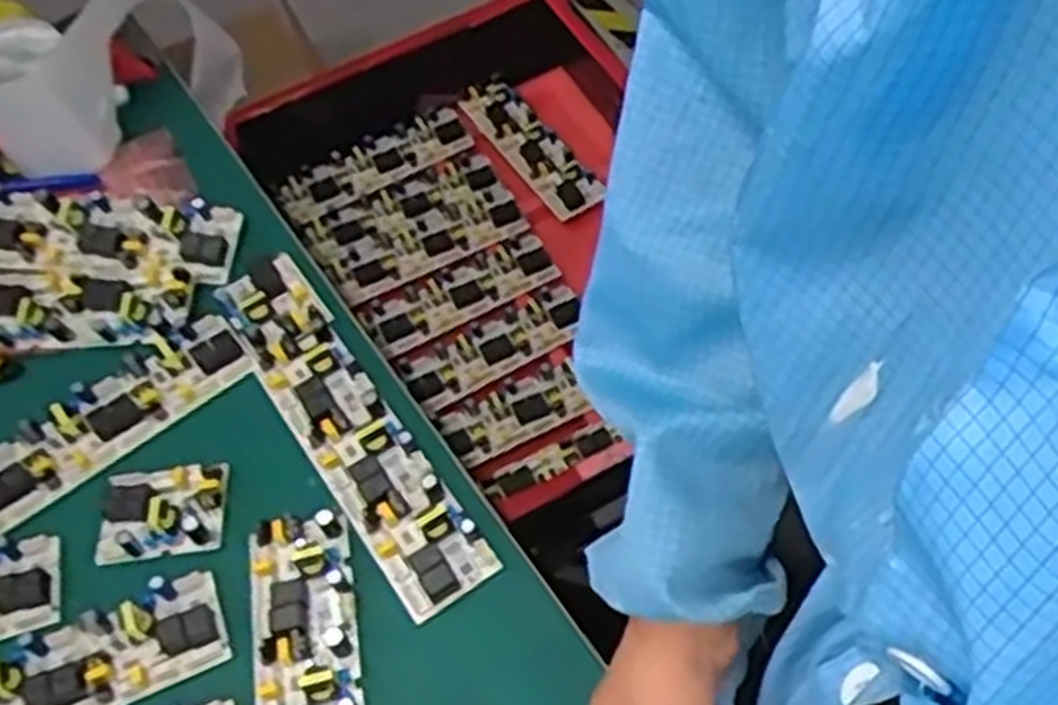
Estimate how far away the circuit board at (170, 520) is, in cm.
70.6
